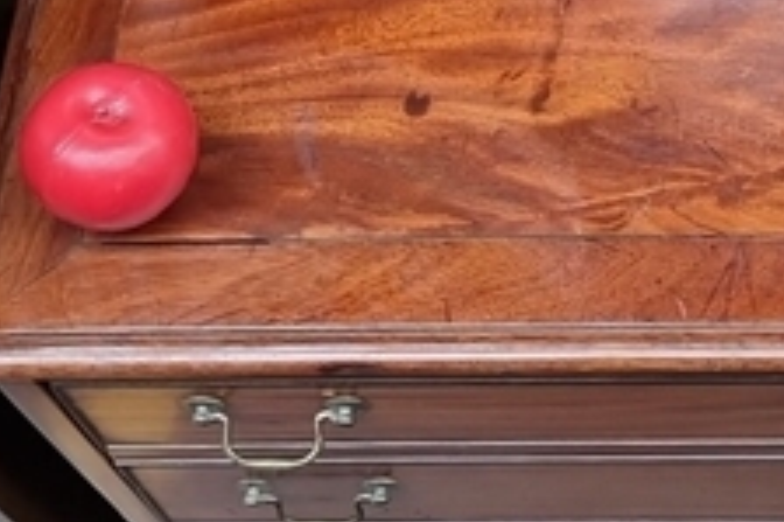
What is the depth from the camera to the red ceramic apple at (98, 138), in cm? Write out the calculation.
Edges: (17, 148), (200, 148)
True span parallel to the image plane: about 9.2 cm
Span in pixels = 200 - 17 = 183 px
Focal length: about 1600 px
Distance from the camera = focal length * true span / span in pixels = 1600 * 9.2 / 183 = 80.4 cm
